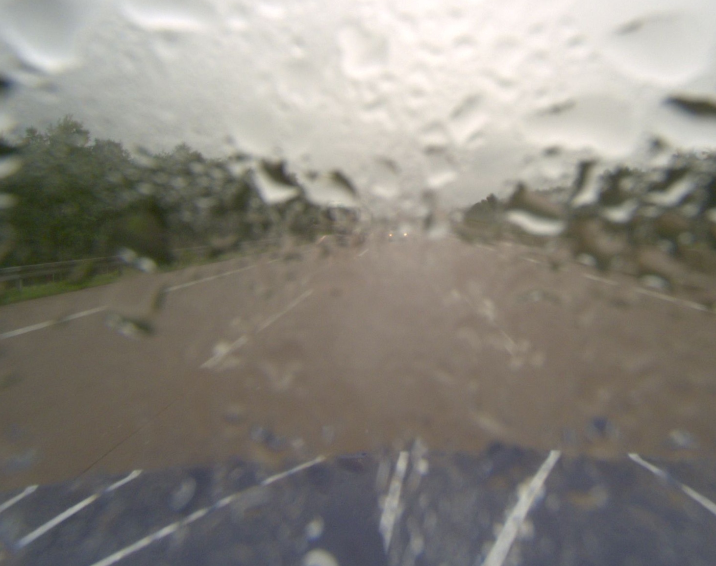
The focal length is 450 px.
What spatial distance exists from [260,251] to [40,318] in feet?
69.3

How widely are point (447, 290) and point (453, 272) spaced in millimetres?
3982

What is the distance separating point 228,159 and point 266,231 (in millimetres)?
12838

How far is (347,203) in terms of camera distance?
114 feet

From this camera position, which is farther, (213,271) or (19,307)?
(213,271)

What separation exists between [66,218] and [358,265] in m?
25.3

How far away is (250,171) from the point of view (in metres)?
73.8

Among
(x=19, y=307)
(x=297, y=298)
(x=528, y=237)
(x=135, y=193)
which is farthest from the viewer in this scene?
(x=135, y=193)

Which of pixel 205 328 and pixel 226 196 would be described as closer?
pixel 205 328

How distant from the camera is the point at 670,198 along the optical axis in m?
72.0

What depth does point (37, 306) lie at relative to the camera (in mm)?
11513

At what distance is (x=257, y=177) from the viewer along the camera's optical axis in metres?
74.2

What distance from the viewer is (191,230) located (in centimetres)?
5222

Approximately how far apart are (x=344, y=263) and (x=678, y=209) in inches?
3027

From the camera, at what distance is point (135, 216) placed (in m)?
40.6

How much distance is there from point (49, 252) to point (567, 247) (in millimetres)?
32183

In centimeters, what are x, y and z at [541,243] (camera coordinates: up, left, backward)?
(177, -832, -1926)

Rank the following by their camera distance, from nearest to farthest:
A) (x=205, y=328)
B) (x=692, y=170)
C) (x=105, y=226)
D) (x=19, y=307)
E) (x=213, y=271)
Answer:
(x=205, y=328)
(x=19, y=307)
(x=213, y=271)
(x=105, y=226)
(x=692, y=170)

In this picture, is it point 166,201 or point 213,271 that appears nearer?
point 213,271

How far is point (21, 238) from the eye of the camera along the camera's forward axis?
30761 millimetres

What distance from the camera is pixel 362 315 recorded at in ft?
27.5

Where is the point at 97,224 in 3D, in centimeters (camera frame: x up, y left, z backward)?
(471, 1999, -3676)

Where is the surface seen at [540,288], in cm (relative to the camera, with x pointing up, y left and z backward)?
(-12, -444, -1042)
